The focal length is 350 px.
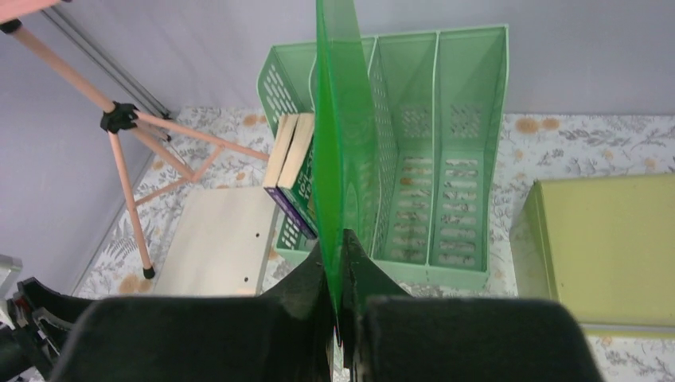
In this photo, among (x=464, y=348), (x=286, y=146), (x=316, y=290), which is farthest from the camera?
(x=286, y=146)

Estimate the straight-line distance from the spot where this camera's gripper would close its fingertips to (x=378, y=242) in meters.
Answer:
0.43

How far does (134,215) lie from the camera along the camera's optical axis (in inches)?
24.86

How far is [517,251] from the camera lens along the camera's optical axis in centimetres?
51.0

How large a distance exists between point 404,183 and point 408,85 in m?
0.19

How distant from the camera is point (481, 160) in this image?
63.3 centimetres

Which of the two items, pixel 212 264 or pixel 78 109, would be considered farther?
pixel 78 109

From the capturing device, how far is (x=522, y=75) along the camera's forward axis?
1.923 ft

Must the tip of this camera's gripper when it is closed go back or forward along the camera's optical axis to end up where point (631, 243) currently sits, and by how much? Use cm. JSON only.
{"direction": "forward", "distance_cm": 18.9}

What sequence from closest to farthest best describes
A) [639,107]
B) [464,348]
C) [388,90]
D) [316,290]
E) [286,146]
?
1. [464,348]
2. [316,290]
3. [286,146]
4. [388,90]
5. [639,107]

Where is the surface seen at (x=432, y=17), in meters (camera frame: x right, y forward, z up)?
(0.142, 0.529, 0.275)

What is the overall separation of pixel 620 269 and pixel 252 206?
596mm

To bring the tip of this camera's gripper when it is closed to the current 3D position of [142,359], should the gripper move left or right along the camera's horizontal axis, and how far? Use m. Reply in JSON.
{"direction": "left", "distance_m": 0.017}

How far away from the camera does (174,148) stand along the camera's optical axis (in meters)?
0.87

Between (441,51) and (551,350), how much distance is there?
487 millimetres

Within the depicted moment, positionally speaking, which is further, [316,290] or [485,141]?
[485,141]

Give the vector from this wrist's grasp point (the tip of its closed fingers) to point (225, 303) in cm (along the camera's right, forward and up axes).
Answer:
(-1.1, -11.5, 0.8)

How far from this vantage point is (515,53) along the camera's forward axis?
21.73 inches

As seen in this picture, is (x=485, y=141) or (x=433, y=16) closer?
(x=433, y=16)

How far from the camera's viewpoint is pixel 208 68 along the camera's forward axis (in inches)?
30.15

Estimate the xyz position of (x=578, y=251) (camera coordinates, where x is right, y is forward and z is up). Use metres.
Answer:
(0.243, 0.349, -0.057)

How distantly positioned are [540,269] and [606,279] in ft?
0.23

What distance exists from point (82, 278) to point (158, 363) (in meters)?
0.93

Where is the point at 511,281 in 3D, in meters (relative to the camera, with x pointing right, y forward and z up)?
(0.263, 0.527, -0.133)

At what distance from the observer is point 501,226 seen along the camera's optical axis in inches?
22.46

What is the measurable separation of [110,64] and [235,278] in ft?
2.00

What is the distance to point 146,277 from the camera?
2.256 feet
